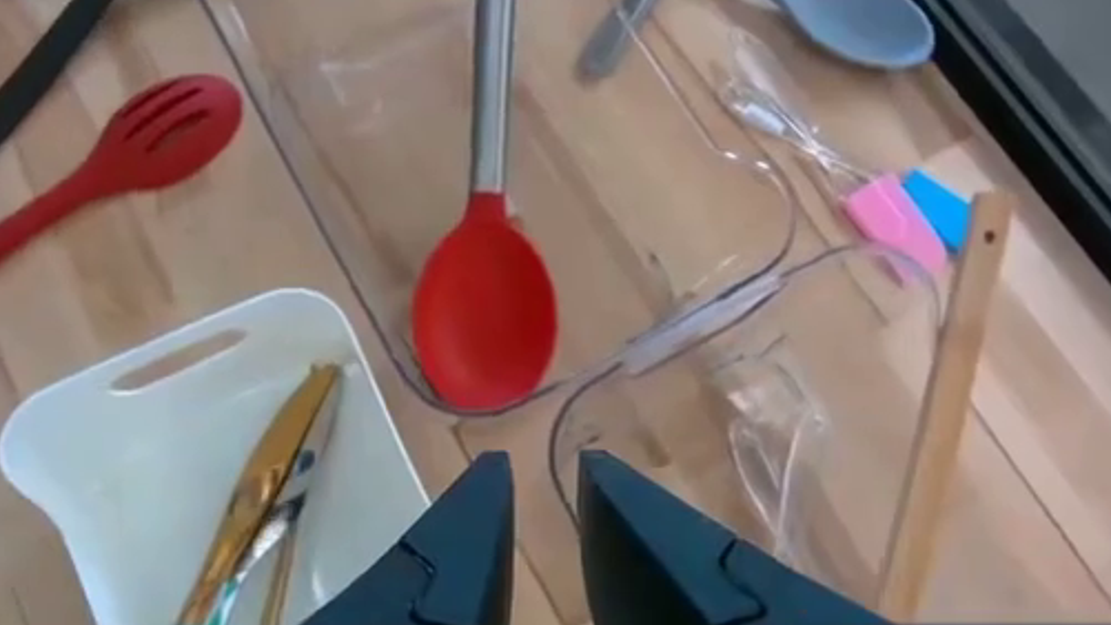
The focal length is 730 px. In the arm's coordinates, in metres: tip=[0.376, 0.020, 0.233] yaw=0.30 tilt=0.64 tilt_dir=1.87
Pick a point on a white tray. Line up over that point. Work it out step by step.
White tray: pixel (118, 446)
Where the gripper would land: (513, 546)
Gap right in the image ≈ -0.176 m
Gap up in the image ≈ 0.041 m
Image right, in the arm's axes = (cos(yaw), sin(yaw)) = (cos(0.30), sin(0.30)) = (0.955, 0.296)
Image up, in the arm's axes = (-sin(yaw), cos(yaw)) = (-0.296, 0.955)
Move = gap right × image right + gap up × image up = -0.176 × (0.955, 0.296) + 0.041 × (-0.296, 0.955) = (-0.180, -0.013) m
New position = tip + move = (0.376, 0.020) + (-0.180, -0.013) = (0.196, 0.007) m
Distance to move = √((-0.180)² + (-0.013)²) = 0.180 m
Lined up already (within 0.02 m)? 0.180 ≥ 0.02, so no
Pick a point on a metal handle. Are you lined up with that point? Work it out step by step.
Metal handle: pixel (493, 105)
Where the gripper would land: (513, 546)
Gap right in the image ≈ -0.009 m
Gap up in the image ≈ 0.204 m
Image right, in the arm's axes = (cos(yaw), sin(yaw)) = (cos(0.30), sin(0.30)) = (0.955, 0.296)
Image up, in the arm's axes = (-sin(yaw), cos(yaw)) = (-0.296, 0.955)
Move = gap right × image right + gap up × image up = -0.009 × (0.955, 0.296) + 0.204 × (-0.296, 0.955) = (-0.069, 0.192) m
New position = tip + move = (0.376, 0.020) + (-0.069, 0.192) = (0.307, 0.212) m
Distance to move = √((-0.069)² + 0.192²) = 0.204 m
Lined up (within 0.02 m)? 0.204 ≥ 0.02, so no
